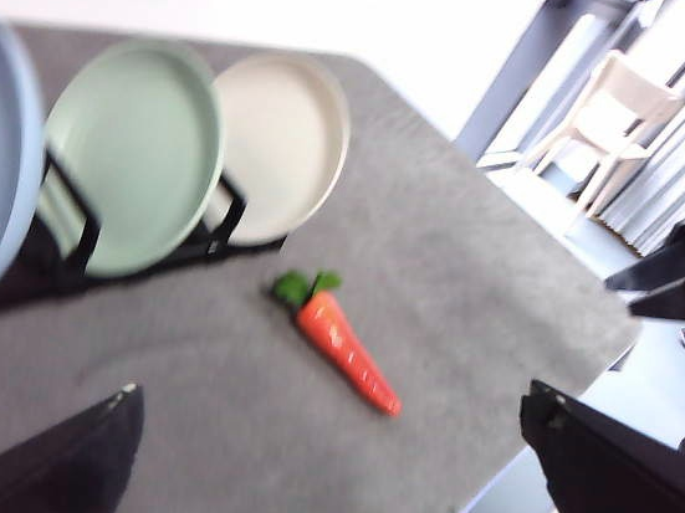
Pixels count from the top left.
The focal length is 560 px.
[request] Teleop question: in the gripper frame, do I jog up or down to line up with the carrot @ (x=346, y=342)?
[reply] Down.
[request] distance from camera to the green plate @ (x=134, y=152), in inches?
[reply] Around 19.9 inches.
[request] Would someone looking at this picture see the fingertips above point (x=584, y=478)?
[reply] Yes.
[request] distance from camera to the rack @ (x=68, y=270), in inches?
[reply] Around 18.4 inches.
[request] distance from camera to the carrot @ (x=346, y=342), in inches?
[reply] Around 21.8 inches.
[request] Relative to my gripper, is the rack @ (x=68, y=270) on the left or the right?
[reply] Left.
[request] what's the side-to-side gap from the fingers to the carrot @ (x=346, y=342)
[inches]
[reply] 0.4 inches right.
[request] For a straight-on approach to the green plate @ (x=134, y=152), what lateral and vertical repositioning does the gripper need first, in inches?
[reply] 7.1 inches left and 0.3 inches up.
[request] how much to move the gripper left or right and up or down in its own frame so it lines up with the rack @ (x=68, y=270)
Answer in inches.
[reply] 8.7 inches left and 3.1 inches down.
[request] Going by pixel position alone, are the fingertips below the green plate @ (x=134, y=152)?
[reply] Yes.
